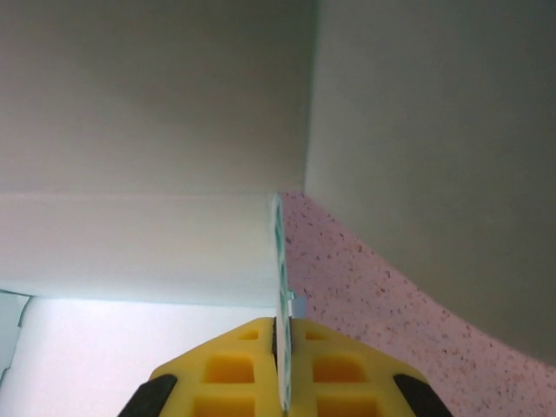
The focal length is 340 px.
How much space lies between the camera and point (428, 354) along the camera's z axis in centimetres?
18.9

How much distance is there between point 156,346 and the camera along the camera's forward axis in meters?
0.17

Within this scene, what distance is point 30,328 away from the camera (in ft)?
0.59

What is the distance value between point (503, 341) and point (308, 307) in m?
0.11

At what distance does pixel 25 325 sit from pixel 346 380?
18.8 cm

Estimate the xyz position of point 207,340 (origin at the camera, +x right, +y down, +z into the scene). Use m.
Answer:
(-0.038, 0.067, 0.177)

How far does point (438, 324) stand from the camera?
196 mm

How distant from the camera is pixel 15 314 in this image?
0.18 metres

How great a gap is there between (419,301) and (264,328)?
0.15 metres

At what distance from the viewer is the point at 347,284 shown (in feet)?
0.66

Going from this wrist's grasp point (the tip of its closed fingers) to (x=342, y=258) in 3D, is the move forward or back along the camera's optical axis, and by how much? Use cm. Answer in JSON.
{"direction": "forward", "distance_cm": 11.6}

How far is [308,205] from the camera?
0.728 ft

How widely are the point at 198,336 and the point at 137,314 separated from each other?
3.6cm

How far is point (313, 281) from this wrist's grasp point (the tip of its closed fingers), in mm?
111

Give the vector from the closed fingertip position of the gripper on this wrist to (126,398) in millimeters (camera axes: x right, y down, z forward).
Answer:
(-77, 58, 74)

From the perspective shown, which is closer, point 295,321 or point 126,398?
point 295,321

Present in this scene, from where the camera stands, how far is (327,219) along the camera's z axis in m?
0.22

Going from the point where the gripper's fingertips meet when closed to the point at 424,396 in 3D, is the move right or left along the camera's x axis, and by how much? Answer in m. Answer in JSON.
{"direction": "right", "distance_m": 0.022}

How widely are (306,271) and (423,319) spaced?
73 millimetres

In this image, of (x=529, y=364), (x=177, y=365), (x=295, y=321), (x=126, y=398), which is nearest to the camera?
(x=177, y=365)

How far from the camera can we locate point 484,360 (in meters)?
0.19

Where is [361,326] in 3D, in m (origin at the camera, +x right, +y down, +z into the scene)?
(0.047, 0.065, 0.193)

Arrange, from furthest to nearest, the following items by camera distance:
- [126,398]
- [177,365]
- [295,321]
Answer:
1. [126,398]
2. [295,321]
3. [177,365]

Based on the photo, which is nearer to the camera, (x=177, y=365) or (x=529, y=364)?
(x=177, y=365)

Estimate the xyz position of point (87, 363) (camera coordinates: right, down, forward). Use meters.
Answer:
(-0.098, 0.078, 0.173)

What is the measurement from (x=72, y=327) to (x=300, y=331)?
0.15m

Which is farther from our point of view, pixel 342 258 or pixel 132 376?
pixel 342 258
